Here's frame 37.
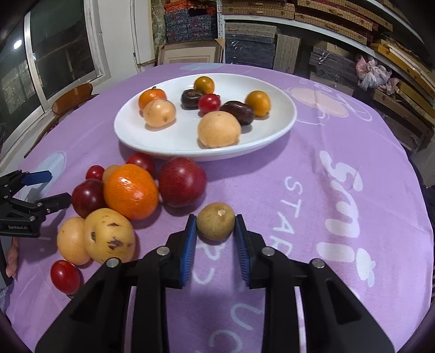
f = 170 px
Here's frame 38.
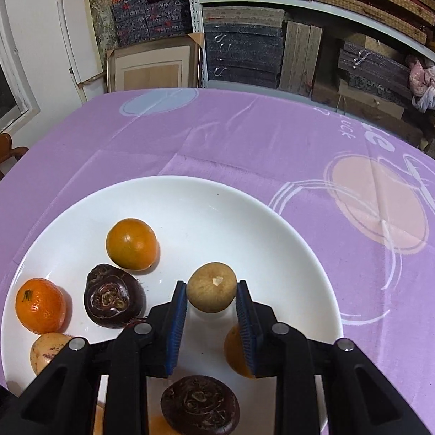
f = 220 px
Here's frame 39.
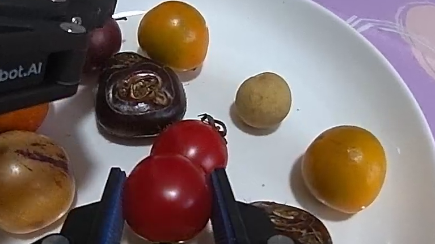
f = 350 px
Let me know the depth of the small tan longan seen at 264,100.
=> 15.9cm
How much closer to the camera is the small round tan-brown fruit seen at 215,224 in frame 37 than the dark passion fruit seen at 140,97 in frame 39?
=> 4.9cm
